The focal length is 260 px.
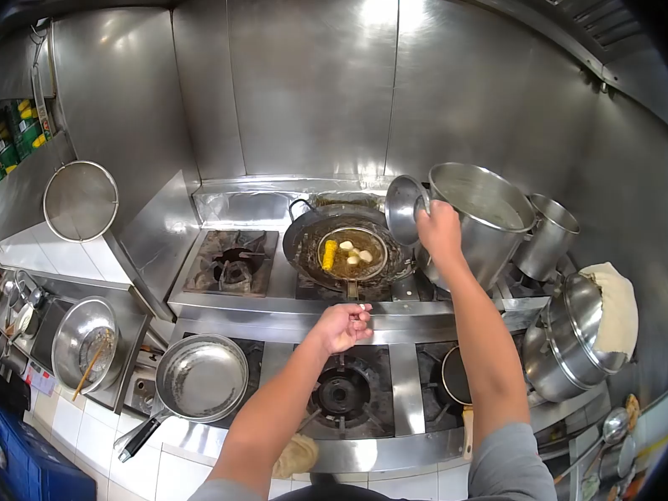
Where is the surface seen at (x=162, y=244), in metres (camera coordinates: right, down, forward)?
(-0.585, -0.025, 0.749)

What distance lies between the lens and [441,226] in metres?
0.414

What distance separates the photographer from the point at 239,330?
0.806 m

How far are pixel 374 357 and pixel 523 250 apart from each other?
0.726 metres

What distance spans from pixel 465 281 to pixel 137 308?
3.266ft

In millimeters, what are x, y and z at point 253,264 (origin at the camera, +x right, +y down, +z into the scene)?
(-289, 51, 905)

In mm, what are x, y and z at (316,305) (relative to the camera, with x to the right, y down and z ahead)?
(-54, 169, 789)

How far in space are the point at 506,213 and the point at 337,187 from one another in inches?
24.66

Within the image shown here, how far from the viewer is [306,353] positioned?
1.334 feet

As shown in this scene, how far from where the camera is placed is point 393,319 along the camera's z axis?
0.821 metres

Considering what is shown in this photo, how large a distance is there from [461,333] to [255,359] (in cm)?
62.4

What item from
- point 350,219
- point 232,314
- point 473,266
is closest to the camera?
point 473,266

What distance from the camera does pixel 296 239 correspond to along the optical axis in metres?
0.840

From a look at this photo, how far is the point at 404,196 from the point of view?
579mm

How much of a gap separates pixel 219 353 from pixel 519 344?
1.087 meters

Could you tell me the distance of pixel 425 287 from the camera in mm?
812

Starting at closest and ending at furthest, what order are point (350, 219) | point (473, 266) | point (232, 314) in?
1. point (473, 266)
2. point (232, 314)
3. point (350, 219)

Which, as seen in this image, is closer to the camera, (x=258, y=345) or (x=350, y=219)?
(x=258, y=345)

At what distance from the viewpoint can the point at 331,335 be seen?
18.18 inches

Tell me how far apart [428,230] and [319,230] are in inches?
19.25

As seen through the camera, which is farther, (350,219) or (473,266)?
(350,219)

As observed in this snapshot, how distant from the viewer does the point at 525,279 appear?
32.46 inches

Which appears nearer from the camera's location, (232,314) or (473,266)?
(473,266)
